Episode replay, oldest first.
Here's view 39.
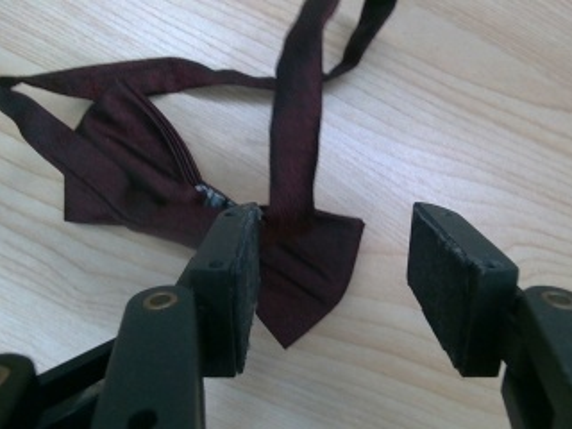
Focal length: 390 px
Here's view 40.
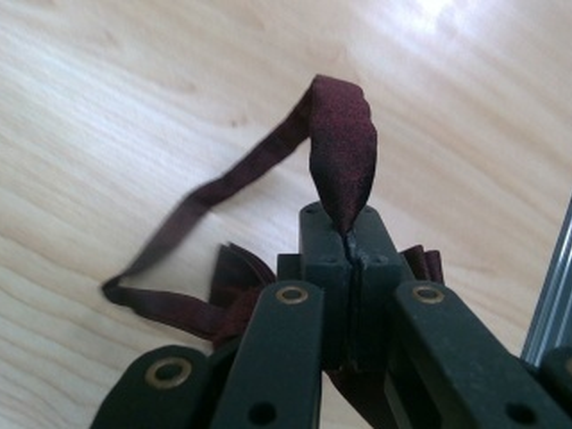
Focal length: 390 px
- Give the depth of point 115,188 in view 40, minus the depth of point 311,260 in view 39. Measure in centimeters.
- 4.0 cm
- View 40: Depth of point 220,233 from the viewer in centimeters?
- ~20.6 cm
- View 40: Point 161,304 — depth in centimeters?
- ~19.2 cm
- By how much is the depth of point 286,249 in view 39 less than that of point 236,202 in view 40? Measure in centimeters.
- 5.1 cm
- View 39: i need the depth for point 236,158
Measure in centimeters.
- ~16.2 cm
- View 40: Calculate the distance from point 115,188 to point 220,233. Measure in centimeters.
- ~5.7 cm
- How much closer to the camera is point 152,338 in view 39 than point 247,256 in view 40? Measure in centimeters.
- 14.3 cm
